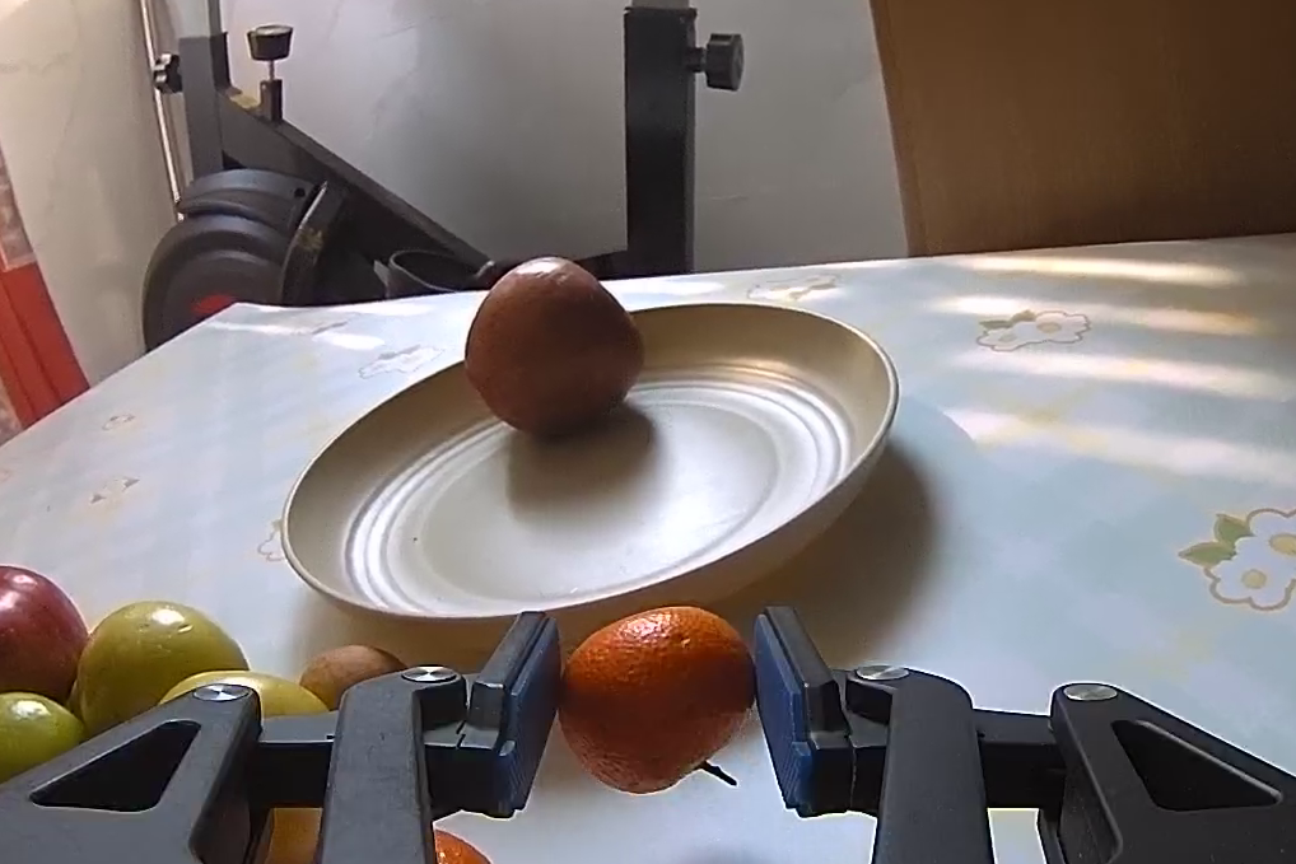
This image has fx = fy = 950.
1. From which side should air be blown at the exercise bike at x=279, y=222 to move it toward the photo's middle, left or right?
Left
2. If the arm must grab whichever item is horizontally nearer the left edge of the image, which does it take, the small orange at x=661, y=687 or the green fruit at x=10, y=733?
The green fruit
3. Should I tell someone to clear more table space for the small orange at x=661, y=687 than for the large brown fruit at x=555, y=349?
No
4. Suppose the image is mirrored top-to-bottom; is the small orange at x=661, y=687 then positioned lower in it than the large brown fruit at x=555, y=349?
No
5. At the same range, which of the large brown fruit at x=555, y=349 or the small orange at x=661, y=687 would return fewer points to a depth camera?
The small orange
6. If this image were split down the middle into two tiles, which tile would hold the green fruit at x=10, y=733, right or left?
Left
